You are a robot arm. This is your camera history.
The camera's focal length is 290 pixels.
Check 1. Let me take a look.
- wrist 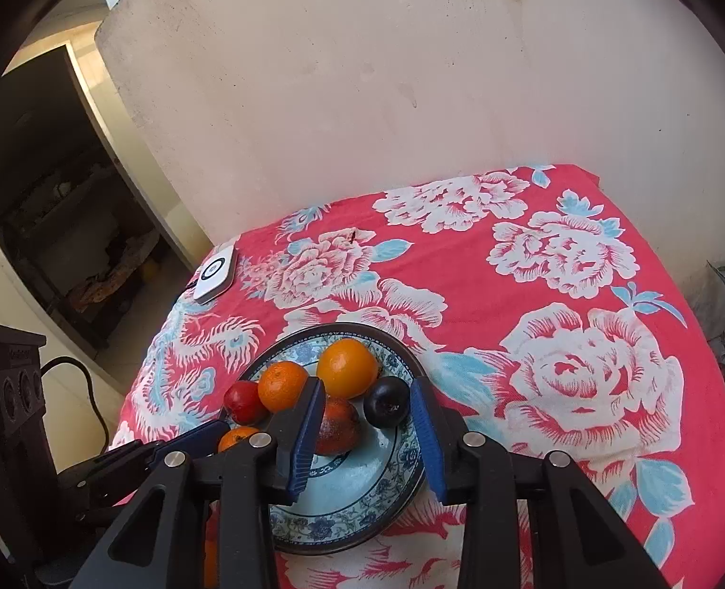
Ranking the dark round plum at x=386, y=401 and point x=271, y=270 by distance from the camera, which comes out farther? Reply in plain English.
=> Ranking the dark round plum at x=386, y=401 and point x=271, y=270 by depth, the farther comes out as point x=271, y=270.
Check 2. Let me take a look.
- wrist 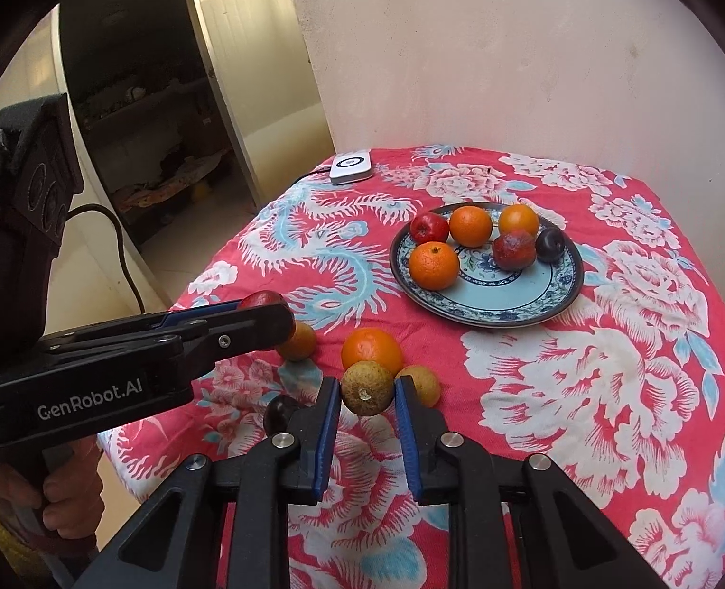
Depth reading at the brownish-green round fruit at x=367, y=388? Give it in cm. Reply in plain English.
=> Relative to the camera, the brownish-green round fruit at x=367, y=388 sits at a depth of 11.2 cm.
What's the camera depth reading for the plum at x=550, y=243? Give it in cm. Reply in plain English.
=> The camera is separated from the plum at x=550, y=243 by 18.0 cm.
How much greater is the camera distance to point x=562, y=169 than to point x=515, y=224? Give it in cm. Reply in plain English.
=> The camera's distance to point x=562, y=169 is greater than its distance to point x=515, y=224 by 12.3 cm.
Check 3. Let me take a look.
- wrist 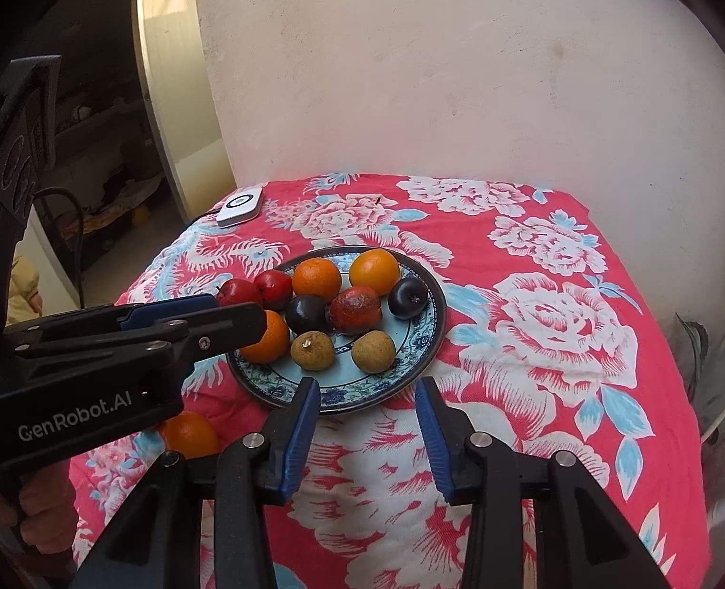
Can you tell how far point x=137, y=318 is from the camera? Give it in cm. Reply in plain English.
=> Seen from the camera, point x=137, y=318 lies at a depth of 10.9 cm.
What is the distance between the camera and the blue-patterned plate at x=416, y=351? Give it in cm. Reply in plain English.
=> The blue-patterned plate at x=416, y=351 sits 16.5 cm from the camera.
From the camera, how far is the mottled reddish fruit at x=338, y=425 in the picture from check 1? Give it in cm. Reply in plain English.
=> The image puts the mottled reddish fruit at x=338, y=425 in the picture from check 1 at a depth of 13.1 cm.
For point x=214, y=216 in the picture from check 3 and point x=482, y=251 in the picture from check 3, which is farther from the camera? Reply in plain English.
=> Comparing point x=482, y=251 in the picture from check 3 and point x=214, y=216 in the picture from check 3, the more distant object is point x=214, y=216 in the picture from check 3.
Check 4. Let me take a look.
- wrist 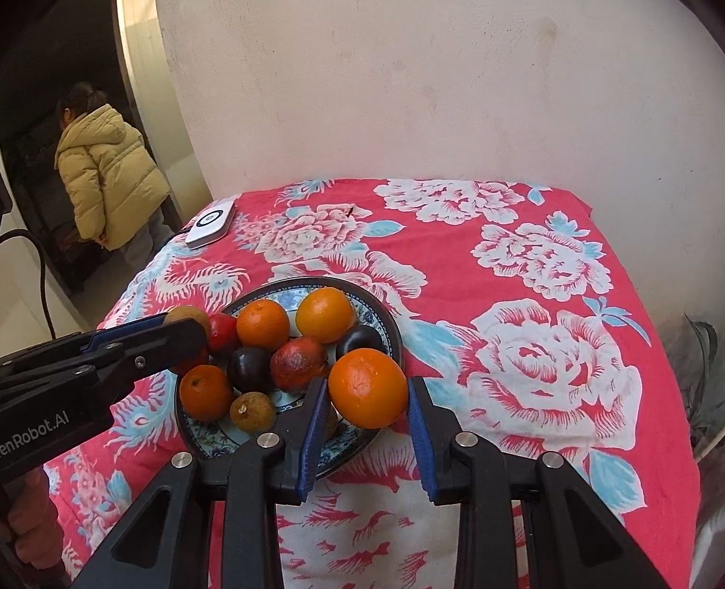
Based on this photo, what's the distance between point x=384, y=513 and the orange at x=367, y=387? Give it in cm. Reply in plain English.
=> The distance separating point x=384, y=513 and the orange at x=367, y=387 is roughly 6.5 cm.
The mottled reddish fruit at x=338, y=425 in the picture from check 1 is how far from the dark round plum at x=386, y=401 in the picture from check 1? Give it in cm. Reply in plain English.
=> The dark round plum at x=386, y=401 in the picture from check 1 and the mottled reddish fruit at x=338, y=425 in the picture from check 1 are 2.7 cm apart.
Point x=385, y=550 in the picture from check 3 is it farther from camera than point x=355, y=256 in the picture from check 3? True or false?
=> false
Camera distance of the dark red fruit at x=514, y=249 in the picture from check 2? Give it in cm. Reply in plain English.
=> The depth of the dark red fruit at x=514, y=249 in the picture from check 2 is 17.8 cm.
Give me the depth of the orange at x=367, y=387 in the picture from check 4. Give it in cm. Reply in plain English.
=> The orange at x=367, y=387 in the picture from check 4 is at a depth of 10.2 cm.
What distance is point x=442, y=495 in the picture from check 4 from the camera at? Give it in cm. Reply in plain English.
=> From where the picture was taken, point x=442, y=495 in the picture from check 4 is about 6.1 cm away.
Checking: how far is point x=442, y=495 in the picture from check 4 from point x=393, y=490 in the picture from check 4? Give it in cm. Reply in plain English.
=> The distance separating point x=442, y=495 in the picture from check 4 and point x=393, y=490 in the picture from check 4 is roughly 6.4 cm.
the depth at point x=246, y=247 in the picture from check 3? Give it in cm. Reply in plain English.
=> The z-distance from the camera to point x=246, y=247 in the picture from check 3 is 30.1 cm.
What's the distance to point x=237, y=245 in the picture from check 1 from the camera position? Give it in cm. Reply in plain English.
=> In camera coordinates, point x=237, y=245 in the picture from check 1 has a depth of 40.6 cm.
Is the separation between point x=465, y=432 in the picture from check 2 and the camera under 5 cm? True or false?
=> false
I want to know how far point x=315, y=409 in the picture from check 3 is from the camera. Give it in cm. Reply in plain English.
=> The depth of point x=315, y=409 in the picture from check 3 is 10.3 cm.
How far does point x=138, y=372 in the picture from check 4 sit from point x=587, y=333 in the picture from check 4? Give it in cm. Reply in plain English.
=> Taking depth into account, point x=587, y=333 in the picture from check 4 and point x=138, y=372 in the picture from check 4 are 24.6 cm apart.
